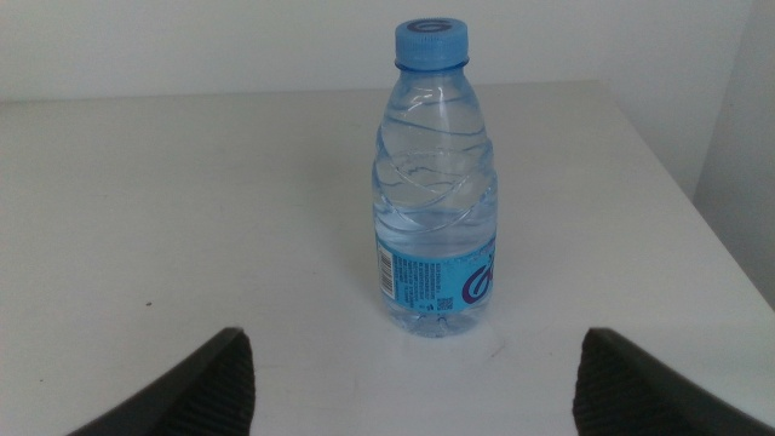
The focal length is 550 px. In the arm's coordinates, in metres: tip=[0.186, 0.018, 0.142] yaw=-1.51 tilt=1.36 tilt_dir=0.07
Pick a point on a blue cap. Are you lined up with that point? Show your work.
Blue cap: at (431, 38)
Going straight down, the gripper lands: below the picture
Gap right in the picture ≈ 0.012 m
Gap up in the picture ≈ 0.144 m
Picture right, in the arm's axes = (cos(yaw), sin(yaw)) = (cos(-1.51), sin(-1.51)) = (0.061, -0.998)
Picture up, in the arm's axes = (-sin(yaw), cos(yaw)) = (0.998, 0.061)
Move = gap right · picture right + gap up · picture up = 0.012 · (0.061, -0.998) + 0.144 · (0.998, 0.061) = (0.144, -0.003) m
Target = tip + move = (0.186, 0.018) + (0.144, -0.003) = (0.330, 0.015) m
Distance to move = √(0.144² + (-0.003)²) = 0.144 m
Lined up (within 0.02 m)? 0.144 ≥ 0.02, so no
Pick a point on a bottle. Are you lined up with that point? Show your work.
Bottle: at (434, 177)
Going straight down, the gripper lands: below the picture
Gap right in the picture ≈ 0.012 m
Gap up in the picture ≈ 0.139 m
Picture right, in the arm's axes = (cos(yaw), sin(yaw)) = (cos(-1.51), sin(-1.51)) = (0.061, -0.998)
Picture up, in the arm's axes = (-sin(yaw), cos(yaw)) = (0.998, 0.061)
Move = gap right · picture right + gap up · picture up = 0.012 · (0.061, -0.998) + 0.139 · (0.998, 0.061) = (0.139, -0.003) m
Target = tip + move = (0.186, 0.018) + (0.139, -0.003) = (0.325, 0.015) m
Distance to move = √(0.139² + (-0.003)²) = 0.139 m
Lined up (within 0.02 m)? 0.139 ≥ 0.02, so no
